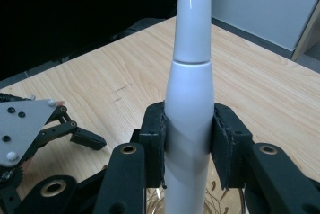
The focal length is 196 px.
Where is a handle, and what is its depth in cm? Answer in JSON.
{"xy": [189, 88], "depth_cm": 8.3}
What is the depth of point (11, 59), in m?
1.118
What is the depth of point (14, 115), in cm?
14.2
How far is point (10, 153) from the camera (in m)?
0.130
